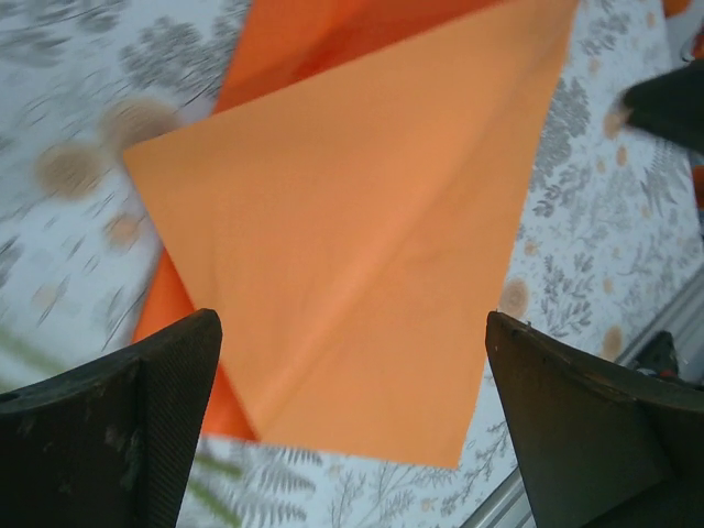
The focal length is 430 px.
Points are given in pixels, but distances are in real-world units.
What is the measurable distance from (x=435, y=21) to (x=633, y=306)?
400mm

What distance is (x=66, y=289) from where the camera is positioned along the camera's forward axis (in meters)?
0.220

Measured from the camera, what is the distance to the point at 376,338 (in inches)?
12.55

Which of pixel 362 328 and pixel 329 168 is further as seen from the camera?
pixel 362 328

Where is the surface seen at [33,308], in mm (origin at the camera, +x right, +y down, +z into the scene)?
(-157, 22, 213)

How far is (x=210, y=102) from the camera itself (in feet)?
0.829

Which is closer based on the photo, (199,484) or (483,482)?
(199,484)

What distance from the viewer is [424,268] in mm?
339

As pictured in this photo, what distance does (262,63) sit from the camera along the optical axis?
26.6 cm

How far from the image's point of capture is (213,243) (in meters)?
0.238

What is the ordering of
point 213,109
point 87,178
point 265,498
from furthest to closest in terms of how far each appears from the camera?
1. point 265,498
2. point 213,109
3. point 87,178

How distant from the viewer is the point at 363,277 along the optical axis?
273mm

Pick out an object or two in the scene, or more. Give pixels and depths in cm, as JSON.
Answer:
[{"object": "bench cloth", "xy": [66, 132], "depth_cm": 21.7}, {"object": "paper", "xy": [363, 253], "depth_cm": 26.9}]

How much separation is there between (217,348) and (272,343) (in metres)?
0.105

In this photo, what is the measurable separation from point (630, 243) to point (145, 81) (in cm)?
52.0

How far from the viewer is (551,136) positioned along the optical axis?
0.416m

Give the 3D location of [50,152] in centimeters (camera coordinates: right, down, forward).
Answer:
(-15.0, -5.7, 21.4)

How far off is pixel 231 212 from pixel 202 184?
0.021 meters
